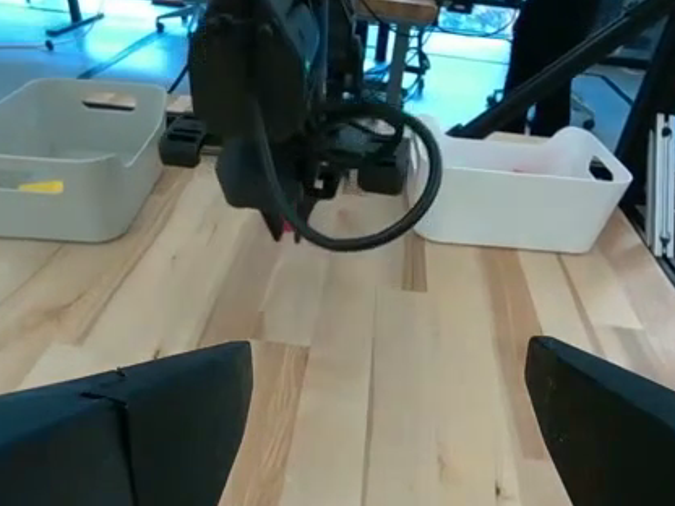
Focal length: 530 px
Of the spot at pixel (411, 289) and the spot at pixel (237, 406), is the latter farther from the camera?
No
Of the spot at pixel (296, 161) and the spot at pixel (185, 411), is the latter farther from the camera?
No
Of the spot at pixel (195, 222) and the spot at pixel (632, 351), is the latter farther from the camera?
No
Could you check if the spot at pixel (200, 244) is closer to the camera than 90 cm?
Yes
